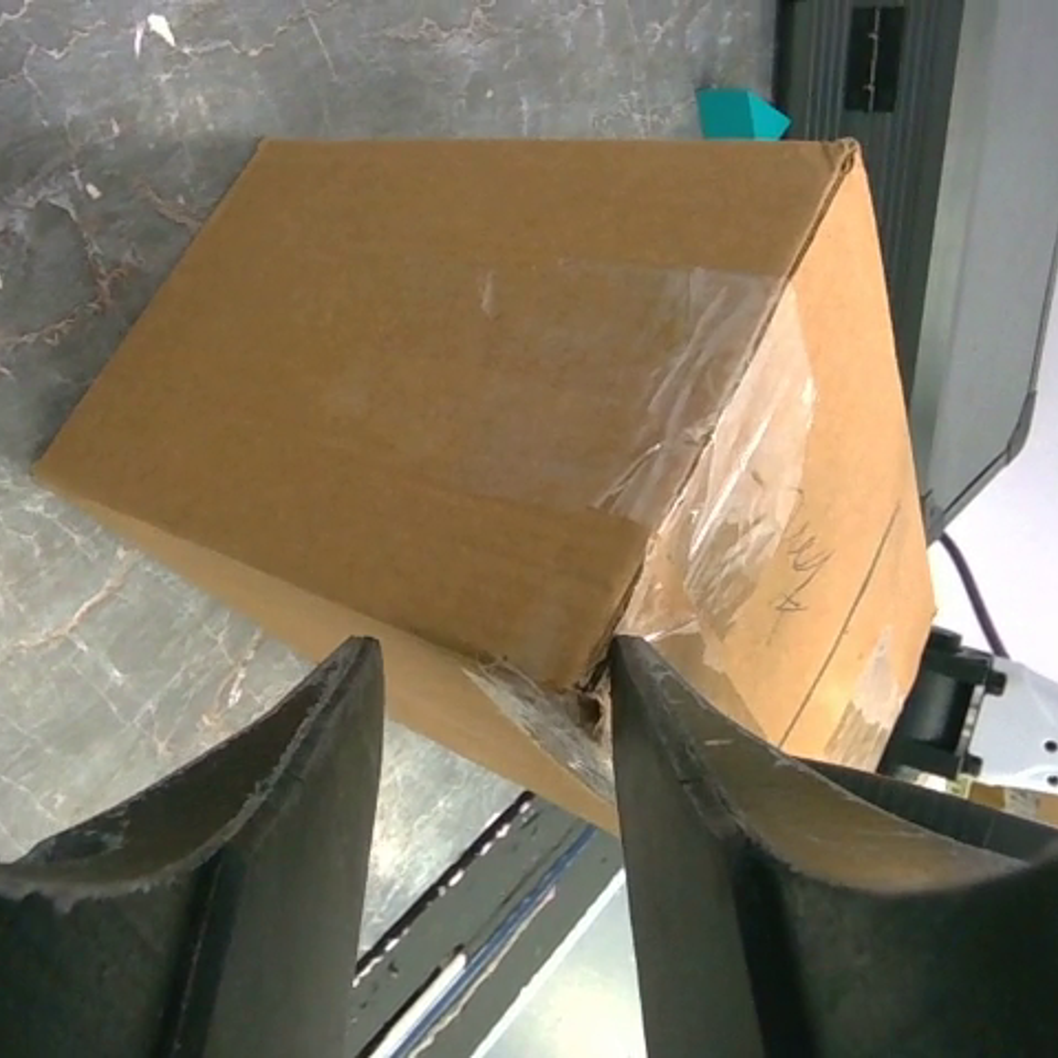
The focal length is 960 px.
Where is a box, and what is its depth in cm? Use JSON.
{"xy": [486, 419], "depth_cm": 17.3}
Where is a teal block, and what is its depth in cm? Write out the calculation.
Pixel: (739, 115)
Edges: (699, 113), (781, 113)
Apparent size = 781 - 699 = 82 px
True size ≈ 3.6 cm
Depth = focal length × true size / apparent size = 960 × 3.6 / 82 = 42.1 cm
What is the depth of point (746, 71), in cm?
44.8
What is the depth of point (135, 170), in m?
0.229
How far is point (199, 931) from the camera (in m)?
0.057
